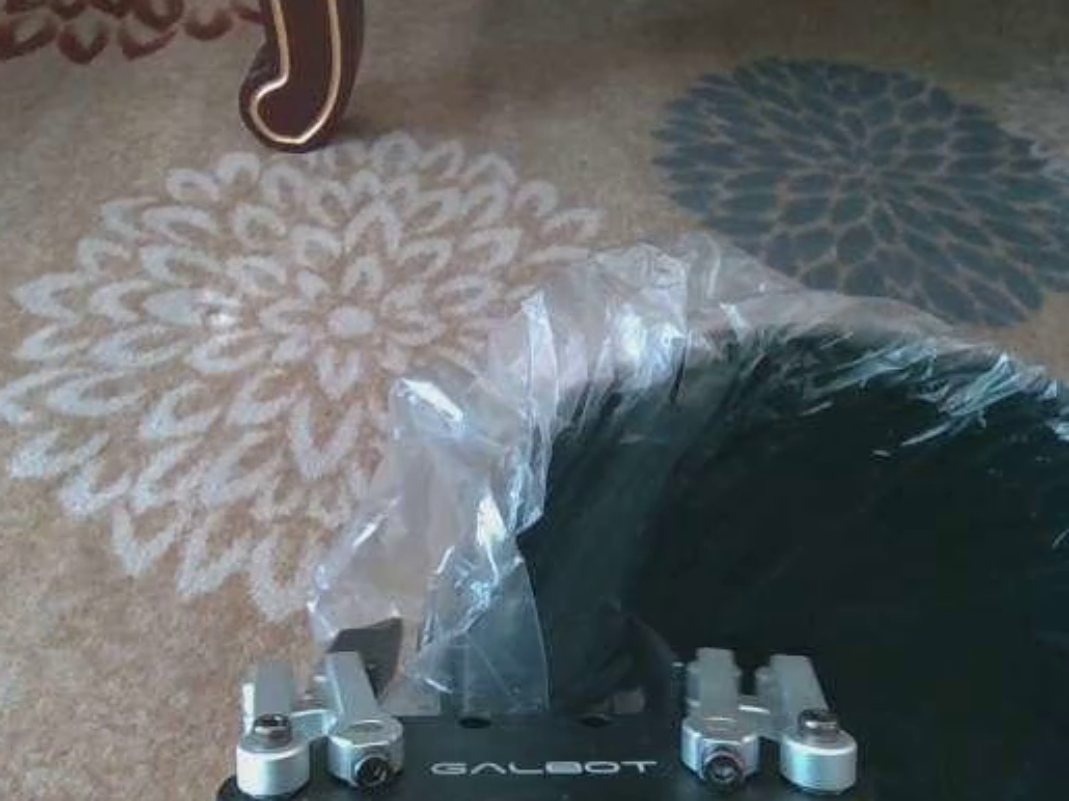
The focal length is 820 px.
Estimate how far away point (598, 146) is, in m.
0.71
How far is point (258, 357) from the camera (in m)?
0.54
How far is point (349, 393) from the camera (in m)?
0.53
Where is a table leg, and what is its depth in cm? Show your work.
Location: (302, 42)
Edge pixels: (263, 47), (360, 53)
Apparent size = √((360 − 263)² + (53 − 47)²) = 97 px
Physical size ≈ 7.4 cm
Depth = focal length × physical size ÷ apparent size = 820 × 7.4 ÷ 97 = 62.6 cm
